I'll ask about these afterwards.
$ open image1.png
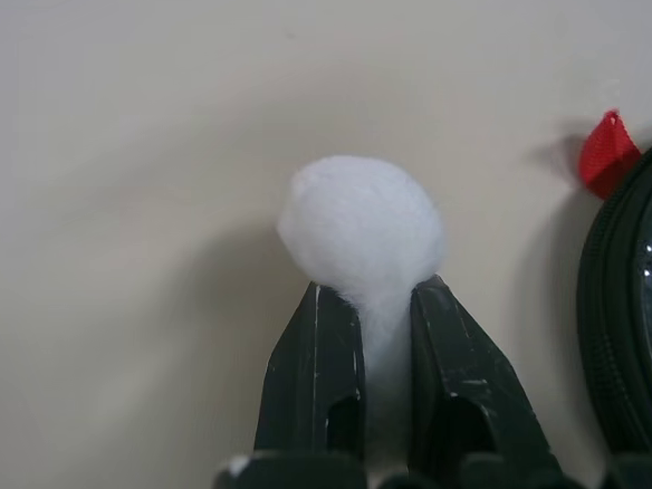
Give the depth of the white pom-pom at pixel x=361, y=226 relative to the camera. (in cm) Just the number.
8.0

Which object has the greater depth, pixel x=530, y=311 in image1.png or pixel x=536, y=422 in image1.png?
pixel x=530, y=311 in image1.png

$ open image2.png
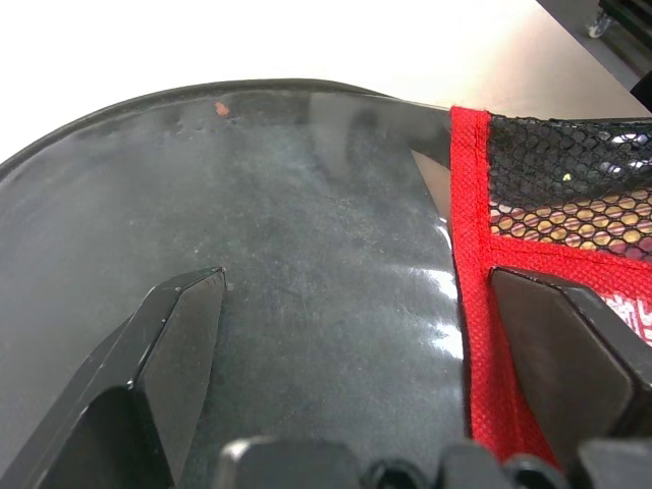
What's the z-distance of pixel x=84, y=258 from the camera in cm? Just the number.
11.5

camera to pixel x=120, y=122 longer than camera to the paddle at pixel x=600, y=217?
Yep.

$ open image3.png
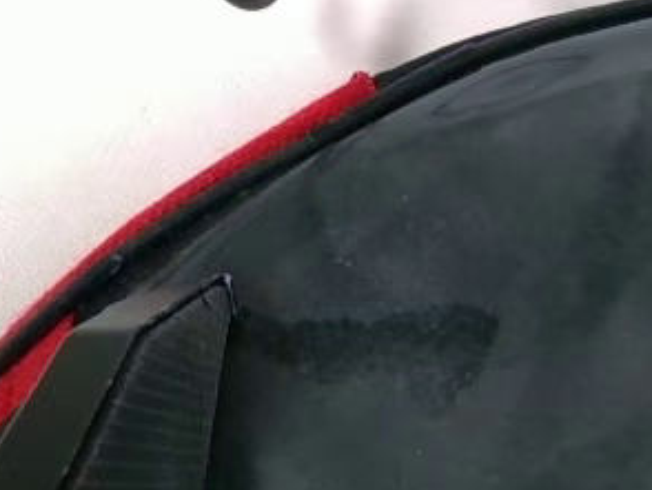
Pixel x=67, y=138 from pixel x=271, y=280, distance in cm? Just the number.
5.3

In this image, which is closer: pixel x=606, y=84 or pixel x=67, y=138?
pixel x=606, y=84

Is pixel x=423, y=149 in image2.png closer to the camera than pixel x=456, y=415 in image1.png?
Nope.

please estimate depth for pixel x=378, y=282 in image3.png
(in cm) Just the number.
10.4

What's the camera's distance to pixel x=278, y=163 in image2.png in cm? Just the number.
13.1

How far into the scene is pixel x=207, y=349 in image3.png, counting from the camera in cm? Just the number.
9.4

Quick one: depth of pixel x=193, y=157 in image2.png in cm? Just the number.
13.5

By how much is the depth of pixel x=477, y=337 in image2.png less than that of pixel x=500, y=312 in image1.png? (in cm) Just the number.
2.0

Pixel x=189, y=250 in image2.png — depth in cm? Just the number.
11.3

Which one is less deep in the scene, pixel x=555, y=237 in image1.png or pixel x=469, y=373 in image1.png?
pixel x=469, y=373 in image1.png

